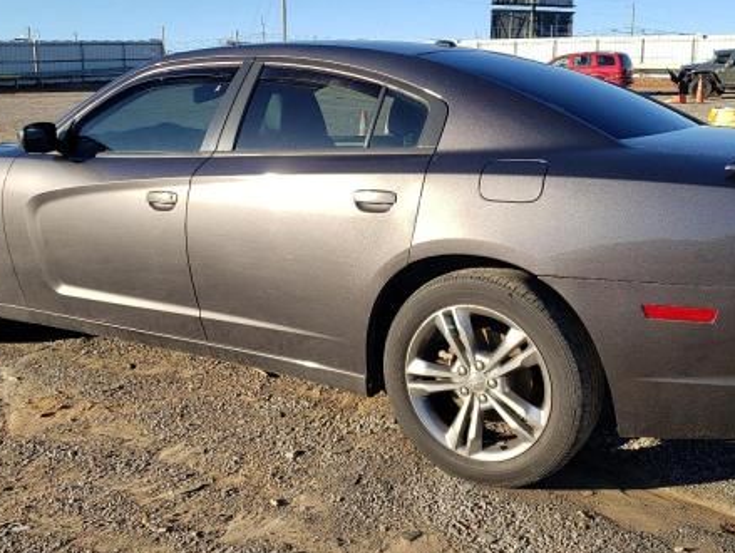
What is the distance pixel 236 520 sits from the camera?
292 centimetres

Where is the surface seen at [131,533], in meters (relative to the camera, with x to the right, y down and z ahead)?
(-0.75, 0.81, 2.83)

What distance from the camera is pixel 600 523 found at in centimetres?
288

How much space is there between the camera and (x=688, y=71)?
3280cm

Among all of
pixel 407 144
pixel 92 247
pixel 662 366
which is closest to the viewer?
pixel 662 366

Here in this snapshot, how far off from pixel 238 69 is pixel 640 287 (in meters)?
2.01

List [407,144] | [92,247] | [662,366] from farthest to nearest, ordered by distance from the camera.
1. [92,247]
2. [407,144]
3. [662,366]

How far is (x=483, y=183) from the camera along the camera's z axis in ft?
9.92

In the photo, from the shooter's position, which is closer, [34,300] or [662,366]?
[662,366]

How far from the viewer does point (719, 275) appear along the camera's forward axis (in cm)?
265

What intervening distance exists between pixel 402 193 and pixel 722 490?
1524mm

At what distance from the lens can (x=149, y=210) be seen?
3.81 meters

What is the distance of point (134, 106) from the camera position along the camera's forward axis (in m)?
4.18

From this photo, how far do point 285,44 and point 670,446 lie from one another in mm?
2303

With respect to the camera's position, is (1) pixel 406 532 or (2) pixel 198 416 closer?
(1) pixel 406 532

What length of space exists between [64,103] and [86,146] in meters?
33.0

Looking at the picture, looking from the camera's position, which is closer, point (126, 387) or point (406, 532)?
point (406, 532)

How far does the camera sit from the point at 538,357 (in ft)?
9.68

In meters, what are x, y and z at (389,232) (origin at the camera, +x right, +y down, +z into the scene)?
(0.08, -0.16, 3.18)

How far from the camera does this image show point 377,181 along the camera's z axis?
324cm

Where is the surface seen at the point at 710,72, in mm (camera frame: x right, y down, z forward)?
(12611, -7476, 32416)

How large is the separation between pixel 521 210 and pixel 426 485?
40.5 inches

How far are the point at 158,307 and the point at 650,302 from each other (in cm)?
212
